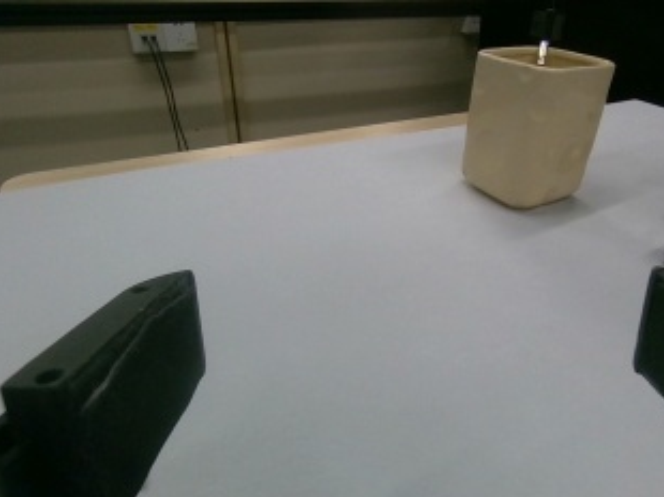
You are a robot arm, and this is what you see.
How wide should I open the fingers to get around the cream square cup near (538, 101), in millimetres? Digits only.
95
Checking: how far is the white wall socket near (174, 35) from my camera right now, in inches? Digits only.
49.8
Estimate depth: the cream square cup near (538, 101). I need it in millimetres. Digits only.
317
